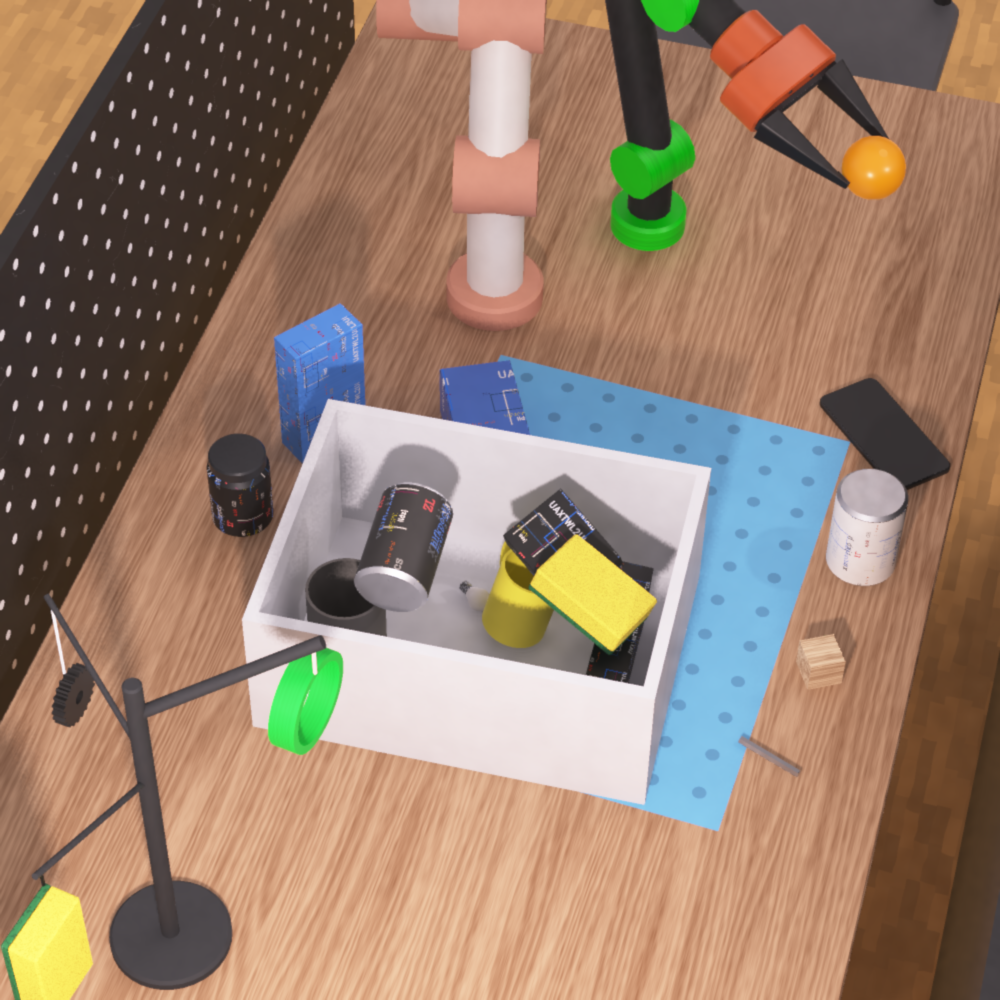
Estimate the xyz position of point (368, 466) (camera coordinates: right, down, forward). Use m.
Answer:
(-0.138, -0.035, 2.670)

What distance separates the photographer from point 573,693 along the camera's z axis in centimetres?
239.6

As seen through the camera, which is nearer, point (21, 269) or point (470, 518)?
point (21, 269)

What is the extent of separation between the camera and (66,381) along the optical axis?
2664 mm

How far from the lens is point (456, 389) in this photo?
2.78 m

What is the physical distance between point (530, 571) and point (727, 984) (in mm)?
464

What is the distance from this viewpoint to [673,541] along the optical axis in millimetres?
2645

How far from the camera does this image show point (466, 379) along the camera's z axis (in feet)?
9.16

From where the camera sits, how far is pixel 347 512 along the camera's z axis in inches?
107.60

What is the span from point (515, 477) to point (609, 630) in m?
0.24

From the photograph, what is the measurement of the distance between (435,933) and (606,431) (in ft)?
2.21

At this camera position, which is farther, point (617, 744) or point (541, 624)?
point (541, 624)

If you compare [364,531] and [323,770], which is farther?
[364,531]

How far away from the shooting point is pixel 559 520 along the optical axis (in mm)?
2551

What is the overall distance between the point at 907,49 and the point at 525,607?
1541 mm

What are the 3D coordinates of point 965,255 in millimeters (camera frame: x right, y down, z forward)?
(553, -290, 3031)

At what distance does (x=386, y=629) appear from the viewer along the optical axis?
2.58 meters

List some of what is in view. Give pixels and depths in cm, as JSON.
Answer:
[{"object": "sponge", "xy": [48, 948], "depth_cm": 203.1}, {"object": "can", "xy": [404, 547], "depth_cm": 247.3}]
